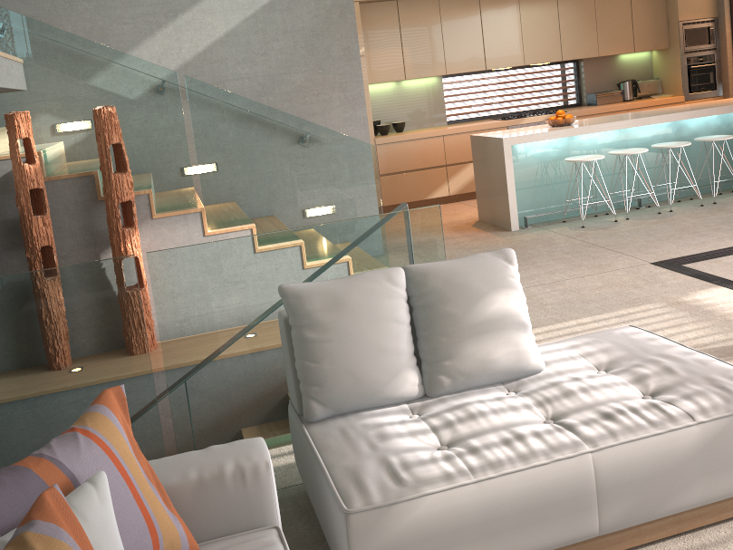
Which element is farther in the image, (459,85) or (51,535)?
(459,85)

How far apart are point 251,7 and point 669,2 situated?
6.12m

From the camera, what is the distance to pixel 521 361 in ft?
10.2

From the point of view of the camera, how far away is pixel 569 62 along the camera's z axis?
34.2 feet

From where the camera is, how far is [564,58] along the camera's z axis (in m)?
9.85

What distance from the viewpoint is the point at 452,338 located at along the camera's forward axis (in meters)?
3.05

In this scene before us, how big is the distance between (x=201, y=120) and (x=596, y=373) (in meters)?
3.35

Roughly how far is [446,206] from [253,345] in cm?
612

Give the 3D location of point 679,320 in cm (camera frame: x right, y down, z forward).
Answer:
(183, 26, 470)

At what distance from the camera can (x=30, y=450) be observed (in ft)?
11.3

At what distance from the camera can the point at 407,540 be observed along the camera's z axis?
2.41m

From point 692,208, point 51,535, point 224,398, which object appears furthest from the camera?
point 692,208

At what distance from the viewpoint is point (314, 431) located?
2.91 metres

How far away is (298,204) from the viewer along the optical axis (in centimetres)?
570

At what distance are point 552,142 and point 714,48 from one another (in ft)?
13.4

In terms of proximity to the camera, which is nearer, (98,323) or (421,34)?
(98,323)

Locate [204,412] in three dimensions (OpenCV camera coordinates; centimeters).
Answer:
(-71, 60, 362)

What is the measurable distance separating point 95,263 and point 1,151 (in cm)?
226

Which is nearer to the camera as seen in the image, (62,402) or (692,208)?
(62,402)

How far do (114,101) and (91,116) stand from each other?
173 millimetres

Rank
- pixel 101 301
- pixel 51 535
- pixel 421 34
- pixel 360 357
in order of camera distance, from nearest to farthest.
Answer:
pixel 51 535, pixel 360 357, pixel 101 301, pixel 421 34

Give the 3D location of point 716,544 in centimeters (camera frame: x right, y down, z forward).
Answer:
(112, 85, 267)

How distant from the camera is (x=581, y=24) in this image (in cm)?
982
